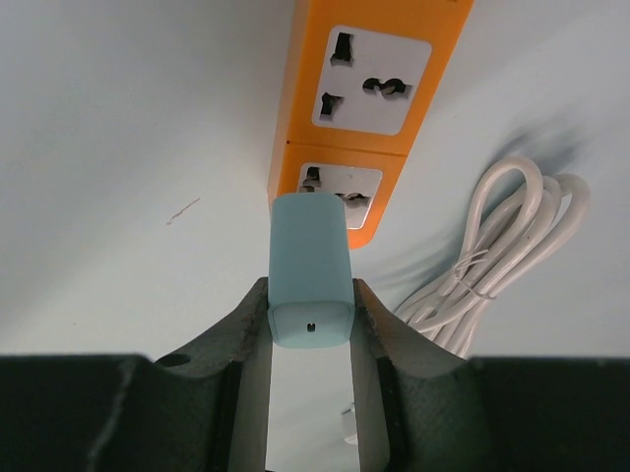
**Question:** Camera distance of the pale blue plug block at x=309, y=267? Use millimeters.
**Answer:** Approximately 120 millimeters.

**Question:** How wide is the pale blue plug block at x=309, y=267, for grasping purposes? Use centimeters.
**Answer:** Approximately 2.6 centimeters.

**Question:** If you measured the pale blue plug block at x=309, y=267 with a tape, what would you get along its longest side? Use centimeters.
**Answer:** Approximately 5.6 centimeters.

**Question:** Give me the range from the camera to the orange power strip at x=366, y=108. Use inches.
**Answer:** Approximately 5.2 inches.

